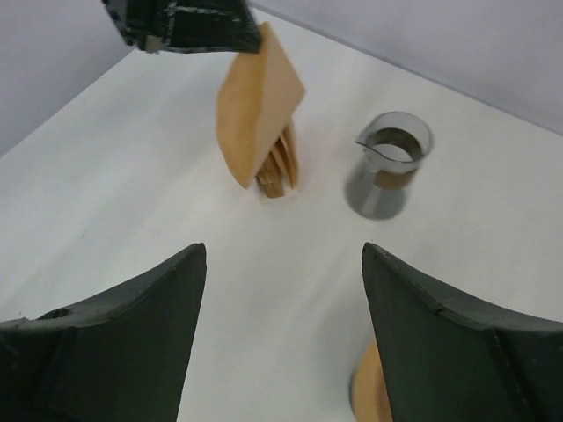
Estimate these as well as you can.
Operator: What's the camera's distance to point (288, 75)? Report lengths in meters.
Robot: 0.292 m
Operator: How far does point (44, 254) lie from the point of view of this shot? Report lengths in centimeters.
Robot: 46.9 cm
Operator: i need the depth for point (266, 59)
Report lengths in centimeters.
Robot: 25.4 cm
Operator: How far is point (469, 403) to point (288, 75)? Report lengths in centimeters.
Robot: 27.6 cm
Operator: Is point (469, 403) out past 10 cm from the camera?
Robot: No
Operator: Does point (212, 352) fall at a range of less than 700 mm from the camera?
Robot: Yes
